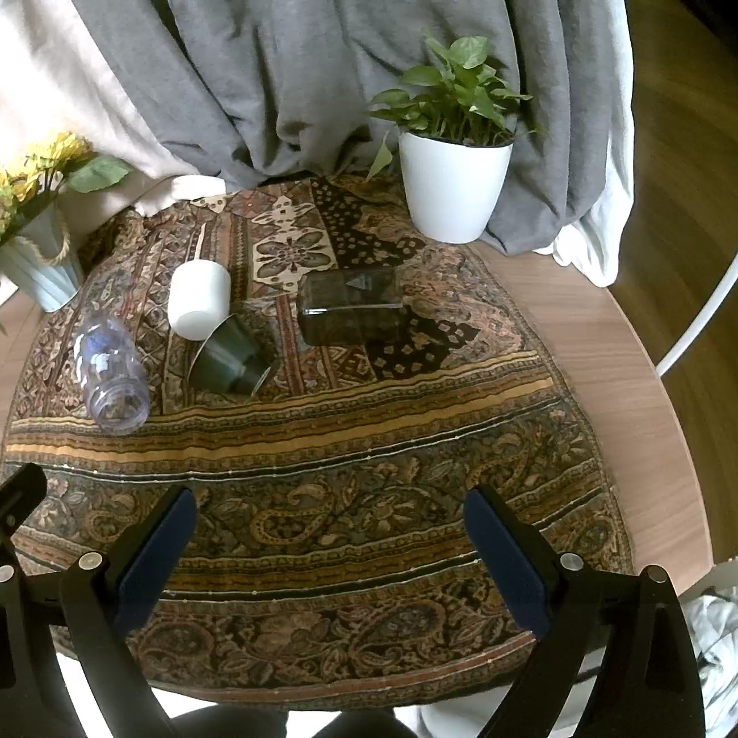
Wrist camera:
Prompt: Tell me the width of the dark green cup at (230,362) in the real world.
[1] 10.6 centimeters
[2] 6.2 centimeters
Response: [2] 6.2 centimeters

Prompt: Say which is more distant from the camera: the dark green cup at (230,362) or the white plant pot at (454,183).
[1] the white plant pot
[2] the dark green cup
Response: [1] the white plant pot

